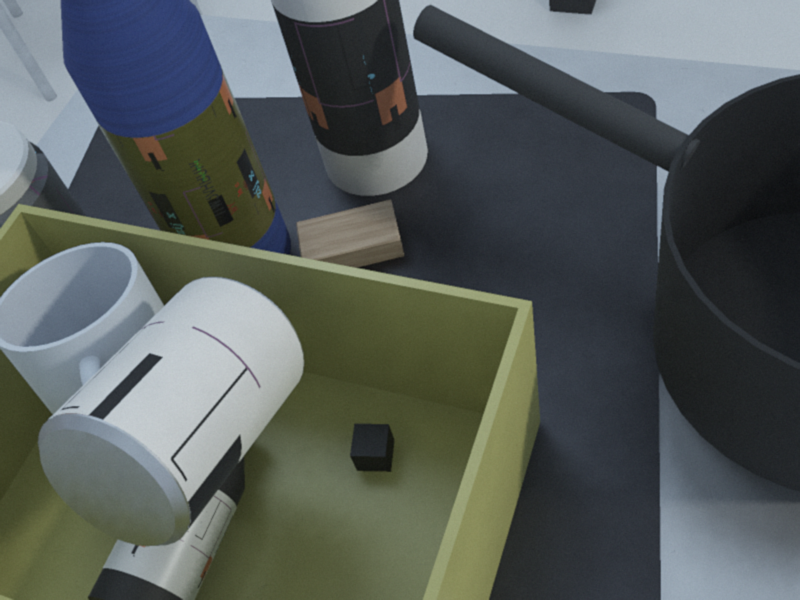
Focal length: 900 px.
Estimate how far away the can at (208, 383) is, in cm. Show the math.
True size ≈ 12.6 cm
Opposite edges: (78, 514), (281, 311)
Size in the image = √((281 − 78)² + (514 − 311)²) = 287 px
Depth = focal length × true size ÷ size in the image = 900 × 12.6 ÷ 287 = 39.5 cm
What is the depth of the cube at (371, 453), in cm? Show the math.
True size ≈ 2.6 cm
Opposite edges: (371, 470), (373, 424)
Size in the image = √((373 − 371)² + (470 − 424)²) = 46 px
Depth = focal length × true size ÷ size in the image = 900 × 2.6 ÷ 46 = 50.9 cm
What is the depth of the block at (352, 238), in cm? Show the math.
True size ≈ 6.6 cm
Opposite edges: (300, 251), (397, 227)
Size in the image = √((397 − 300)² + (251 − 227)²) = 100 px
Depth = focal length × true size ÷ size in the image = 900 × 6.6 ÷ 100 = 59.4 cm
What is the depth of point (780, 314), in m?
0.527
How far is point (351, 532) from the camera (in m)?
0.493
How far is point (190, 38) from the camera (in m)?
0.465
